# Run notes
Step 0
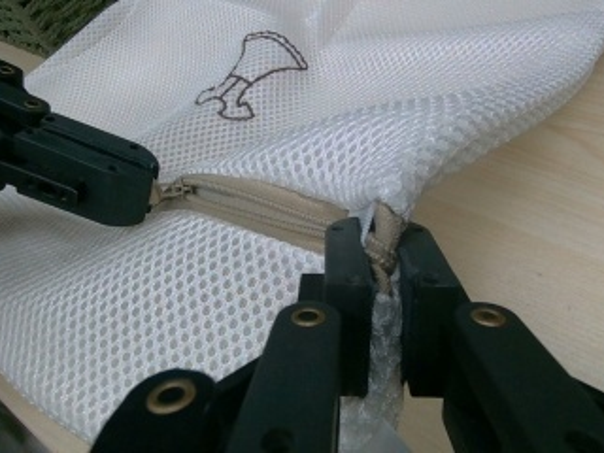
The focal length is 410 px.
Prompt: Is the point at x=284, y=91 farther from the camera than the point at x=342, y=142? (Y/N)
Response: Y.

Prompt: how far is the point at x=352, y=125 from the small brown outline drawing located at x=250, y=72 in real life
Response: Roughly 15.2 cm.

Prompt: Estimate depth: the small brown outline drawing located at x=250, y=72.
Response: Roughly 26.2 cm.

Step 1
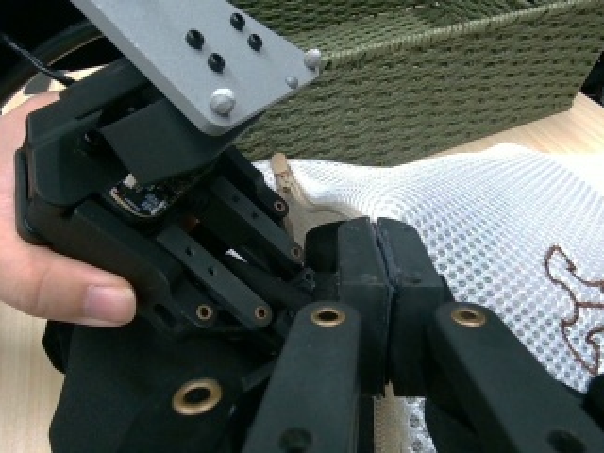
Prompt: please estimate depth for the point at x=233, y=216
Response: Roughly 16.4 cm.

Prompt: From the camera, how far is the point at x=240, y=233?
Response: Roughly 16.9 cm.

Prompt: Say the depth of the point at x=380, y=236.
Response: Roughly 10.5 cm.

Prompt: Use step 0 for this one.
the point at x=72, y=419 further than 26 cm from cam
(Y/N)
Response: N.

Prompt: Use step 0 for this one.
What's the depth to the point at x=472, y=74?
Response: Roughly 21.6 cm.

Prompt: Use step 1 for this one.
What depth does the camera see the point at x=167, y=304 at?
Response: Roughly 13.6 cm.

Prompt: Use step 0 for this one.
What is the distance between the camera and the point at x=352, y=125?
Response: Roughly 13.3 cm.

